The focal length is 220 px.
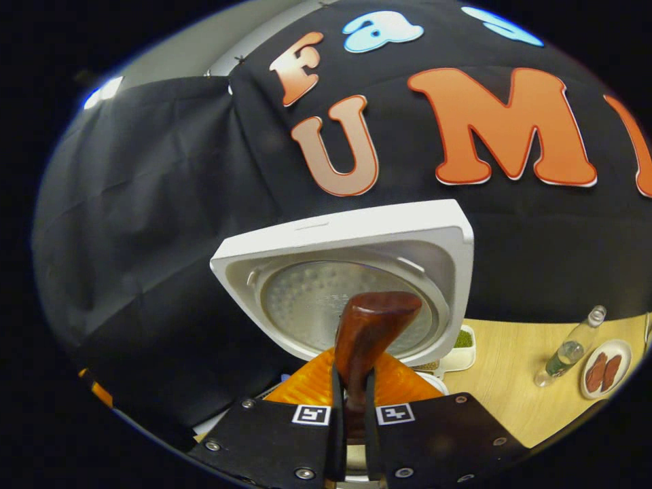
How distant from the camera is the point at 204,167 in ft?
1.941

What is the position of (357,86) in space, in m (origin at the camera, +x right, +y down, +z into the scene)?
(0.057, -0.409, 0.363)

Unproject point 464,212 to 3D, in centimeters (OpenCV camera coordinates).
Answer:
(28.9, -7.8, 38.3)

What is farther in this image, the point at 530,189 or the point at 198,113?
the point at 198,113

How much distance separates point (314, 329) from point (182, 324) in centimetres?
72.9

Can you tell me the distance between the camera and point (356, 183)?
50.5cm

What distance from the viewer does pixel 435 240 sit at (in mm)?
116

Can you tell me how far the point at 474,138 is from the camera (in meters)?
0.295

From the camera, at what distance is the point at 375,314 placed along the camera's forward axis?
0.074 metres

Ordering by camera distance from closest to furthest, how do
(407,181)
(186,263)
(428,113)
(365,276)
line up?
(365,276)
(428,113)
(407,181)
(186,263)

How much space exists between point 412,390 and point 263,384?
3.245 ft

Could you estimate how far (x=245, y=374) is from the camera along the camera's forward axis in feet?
2.588

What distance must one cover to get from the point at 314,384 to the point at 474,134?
47.5 cm

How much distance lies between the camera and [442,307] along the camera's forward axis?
0.494 ft

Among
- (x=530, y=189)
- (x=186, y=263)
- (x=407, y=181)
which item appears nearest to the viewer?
(x=530, y=189)

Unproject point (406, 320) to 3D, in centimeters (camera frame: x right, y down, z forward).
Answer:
(3.1, 3.4, 7.6)

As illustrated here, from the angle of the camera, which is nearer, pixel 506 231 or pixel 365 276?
pixel 365 276

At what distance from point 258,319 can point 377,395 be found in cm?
19.6

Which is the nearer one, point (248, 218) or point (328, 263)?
point (328, 263)

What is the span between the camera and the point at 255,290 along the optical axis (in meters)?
0.209

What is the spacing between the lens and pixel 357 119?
0.412m

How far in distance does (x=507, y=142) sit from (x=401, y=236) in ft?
1.218

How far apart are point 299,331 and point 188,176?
712 mm
